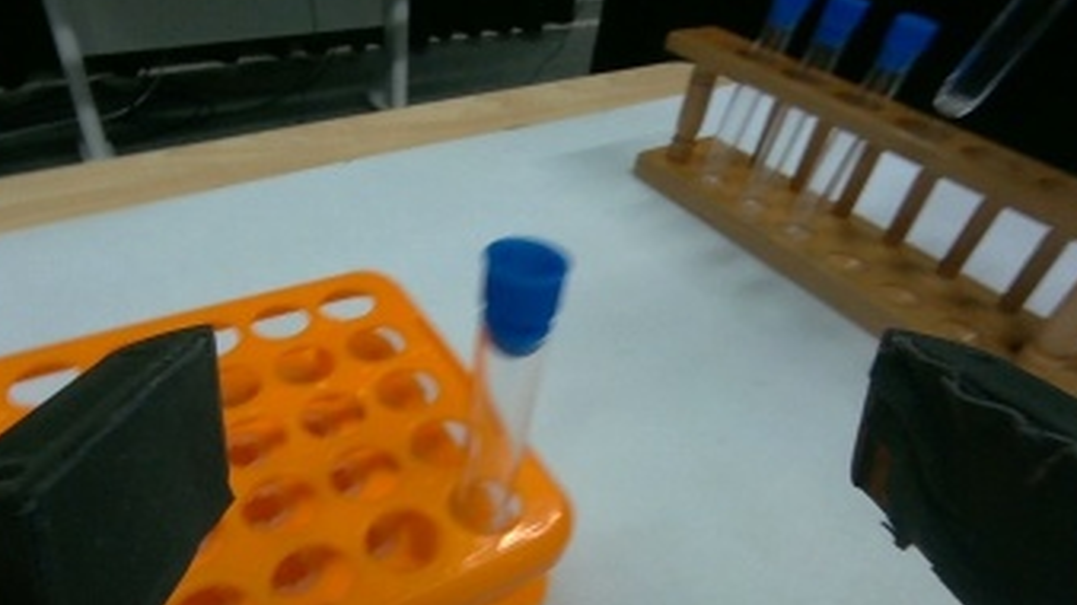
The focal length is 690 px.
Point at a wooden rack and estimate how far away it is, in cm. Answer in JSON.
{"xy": [849, 259], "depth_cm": 34.4}
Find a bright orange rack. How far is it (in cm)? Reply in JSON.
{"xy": [345, 593], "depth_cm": 15.3}
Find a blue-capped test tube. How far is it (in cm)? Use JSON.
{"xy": [524, 259], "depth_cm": 13.1}
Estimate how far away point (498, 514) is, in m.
0.167
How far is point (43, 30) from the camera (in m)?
1.768
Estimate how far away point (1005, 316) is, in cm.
31.5
